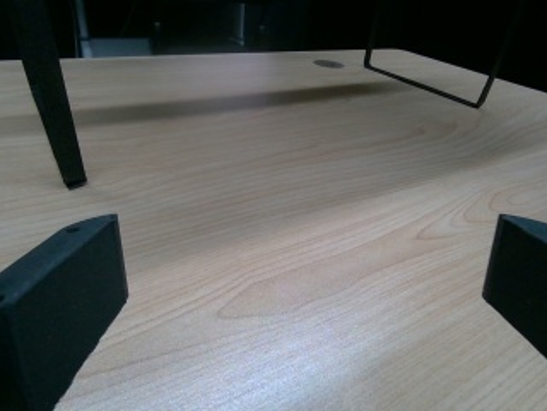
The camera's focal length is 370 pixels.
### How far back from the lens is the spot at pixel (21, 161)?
208 millimeters or so.

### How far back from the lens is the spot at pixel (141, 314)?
128 millimeters or so.

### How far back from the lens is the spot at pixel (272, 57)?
508 millimeters or so.

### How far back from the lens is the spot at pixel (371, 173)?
241 millimeters or so.

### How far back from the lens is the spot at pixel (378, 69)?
498 millimeters or so.

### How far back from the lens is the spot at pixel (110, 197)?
187 millimeters or so.

